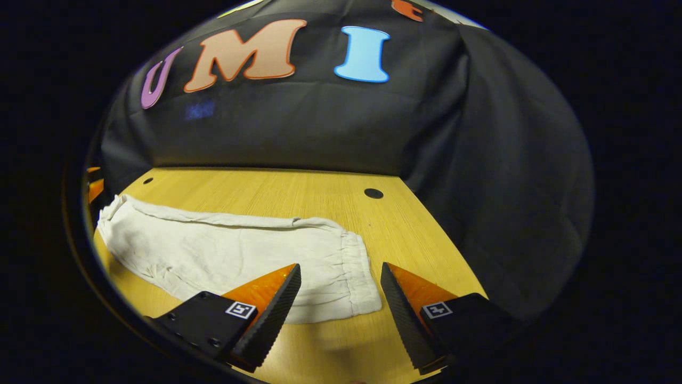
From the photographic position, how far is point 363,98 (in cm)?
44.2

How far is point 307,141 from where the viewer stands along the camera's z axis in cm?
51.3

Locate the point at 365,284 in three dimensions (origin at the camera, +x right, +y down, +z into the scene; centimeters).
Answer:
(3.4, 14.7, 21.9)

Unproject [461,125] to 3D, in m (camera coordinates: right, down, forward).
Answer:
(0.488, -0.330, 0.516)

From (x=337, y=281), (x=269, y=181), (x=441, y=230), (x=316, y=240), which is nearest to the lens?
(x=337, y=281)

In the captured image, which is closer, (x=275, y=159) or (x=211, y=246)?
(x=211, y=246)

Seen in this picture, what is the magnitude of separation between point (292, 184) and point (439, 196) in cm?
54.6

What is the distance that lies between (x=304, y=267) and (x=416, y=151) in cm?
56.8

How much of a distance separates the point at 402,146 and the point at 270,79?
50.8 cm

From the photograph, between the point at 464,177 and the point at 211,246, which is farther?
the point at 464,177

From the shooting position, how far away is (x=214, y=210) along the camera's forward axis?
330 millimetres

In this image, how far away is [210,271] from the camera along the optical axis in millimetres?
185

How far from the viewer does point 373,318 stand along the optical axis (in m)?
0.174

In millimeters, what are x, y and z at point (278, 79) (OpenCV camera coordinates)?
(-192, -398, 375)

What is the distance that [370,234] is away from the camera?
13.38 inches

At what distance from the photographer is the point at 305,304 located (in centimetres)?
18.0

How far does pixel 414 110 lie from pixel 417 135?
0.103 meters

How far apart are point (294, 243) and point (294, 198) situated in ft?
0.567

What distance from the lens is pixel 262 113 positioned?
43.7cm

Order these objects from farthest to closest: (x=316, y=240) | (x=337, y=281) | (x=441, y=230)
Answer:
(x=441, y=230)
(x=316, y=240)
(x=337, y=281)

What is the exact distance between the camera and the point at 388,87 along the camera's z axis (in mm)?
424

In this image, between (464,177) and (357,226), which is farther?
(464,177)

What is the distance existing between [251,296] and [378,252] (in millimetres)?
254
